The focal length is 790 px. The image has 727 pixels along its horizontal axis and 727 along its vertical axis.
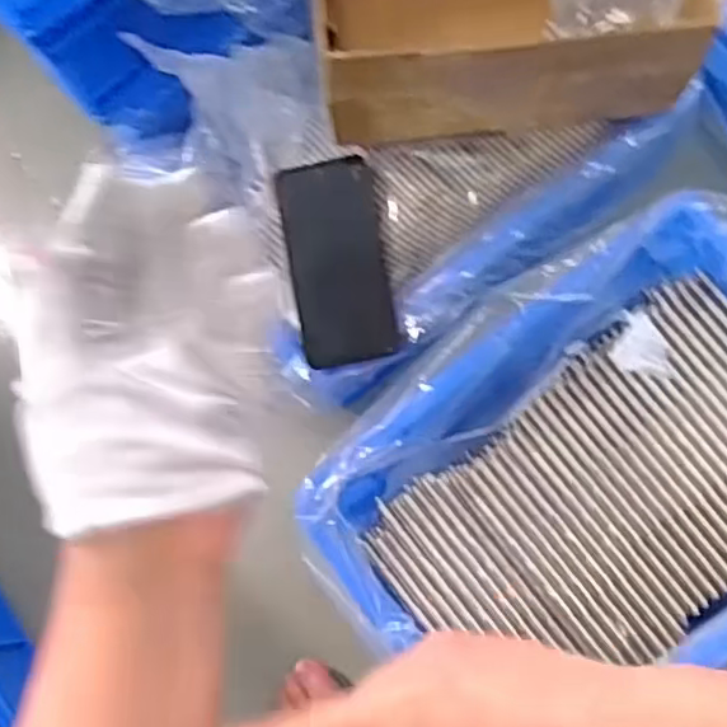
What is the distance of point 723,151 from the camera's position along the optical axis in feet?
2.44

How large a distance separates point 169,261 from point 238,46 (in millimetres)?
461

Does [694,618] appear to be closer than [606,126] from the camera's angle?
Yes

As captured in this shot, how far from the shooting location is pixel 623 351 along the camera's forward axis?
61.2cm

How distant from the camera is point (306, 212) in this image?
67.2 centimetres

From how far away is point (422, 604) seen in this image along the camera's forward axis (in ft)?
2.06

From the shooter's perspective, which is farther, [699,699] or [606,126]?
[606,126]

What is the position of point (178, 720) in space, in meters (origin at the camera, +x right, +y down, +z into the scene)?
(-0.064, 0.122, 0.261)

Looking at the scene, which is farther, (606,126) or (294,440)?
(294,440)

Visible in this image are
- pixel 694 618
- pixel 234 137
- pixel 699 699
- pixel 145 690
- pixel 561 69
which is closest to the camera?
pixel 699 699

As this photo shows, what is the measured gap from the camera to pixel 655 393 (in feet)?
2.07

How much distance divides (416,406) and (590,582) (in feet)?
0.65

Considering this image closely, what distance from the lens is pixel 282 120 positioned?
2.268 ft

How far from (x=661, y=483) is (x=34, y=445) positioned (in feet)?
1.63

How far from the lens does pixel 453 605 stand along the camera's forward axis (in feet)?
2.04

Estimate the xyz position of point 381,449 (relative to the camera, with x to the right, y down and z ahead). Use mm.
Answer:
(15, 68, 609)

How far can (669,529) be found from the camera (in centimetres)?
60.2

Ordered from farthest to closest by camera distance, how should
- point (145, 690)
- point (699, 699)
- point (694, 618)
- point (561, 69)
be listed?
point (561, 69), point (694, 618), point (145, 690), point (699, 699)

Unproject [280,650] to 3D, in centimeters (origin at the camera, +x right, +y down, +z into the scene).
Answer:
(-7.9, 27.2, 72.4)

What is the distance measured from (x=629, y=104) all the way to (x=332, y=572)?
1.432 feet

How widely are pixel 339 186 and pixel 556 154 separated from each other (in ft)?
0.59

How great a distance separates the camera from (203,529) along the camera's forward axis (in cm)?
29.2

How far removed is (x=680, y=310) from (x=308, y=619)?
440 mm
